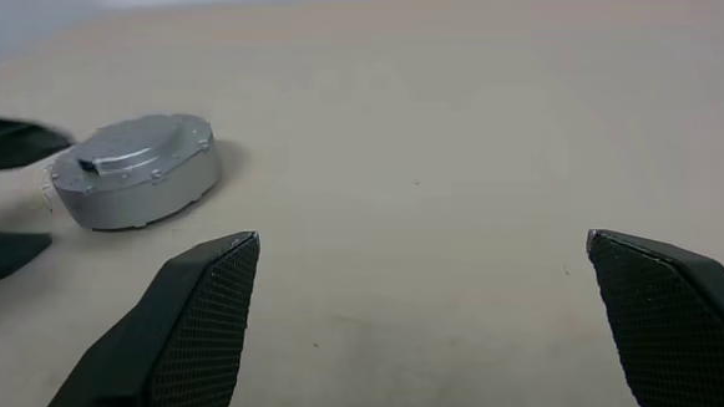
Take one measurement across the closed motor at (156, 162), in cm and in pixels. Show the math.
Actual size ~ 8.2 cm
Endpoints: (62, 202), (213, 139)
Apparent size = sqrt((213 - 62)**2 + (202 - 139)**2) = 164 px
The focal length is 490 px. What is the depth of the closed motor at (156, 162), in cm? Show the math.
Depth = focal length * actual size / apparent size = 490 * 8.2 / 164 = 24.5 cm
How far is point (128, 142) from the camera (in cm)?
25.8
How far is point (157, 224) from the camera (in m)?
0.251
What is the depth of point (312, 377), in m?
0.162
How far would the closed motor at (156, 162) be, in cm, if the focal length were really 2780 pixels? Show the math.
Depth = focal length * actual size / apparent size = 2780 * 8.2 / 164 = 139.0 cm
